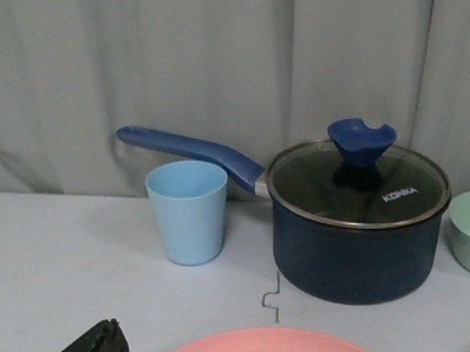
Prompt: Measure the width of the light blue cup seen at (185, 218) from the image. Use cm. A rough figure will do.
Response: 6

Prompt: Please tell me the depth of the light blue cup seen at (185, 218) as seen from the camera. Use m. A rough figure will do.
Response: 0.51

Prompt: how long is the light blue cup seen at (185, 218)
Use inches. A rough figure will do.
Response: 4

